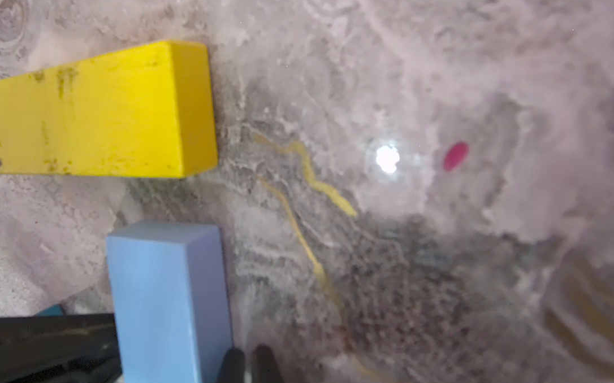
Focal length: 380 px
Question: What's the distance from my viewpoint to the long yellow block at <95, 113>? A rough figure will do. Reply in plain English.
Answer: Its depth is about 88 millimeters.

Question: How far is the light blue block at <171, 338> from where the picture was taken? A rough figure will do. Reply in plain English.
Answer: Approximately 91 millimeters.

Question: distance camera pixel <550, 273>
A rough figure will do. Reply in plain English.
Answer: 73 millimeters or so.

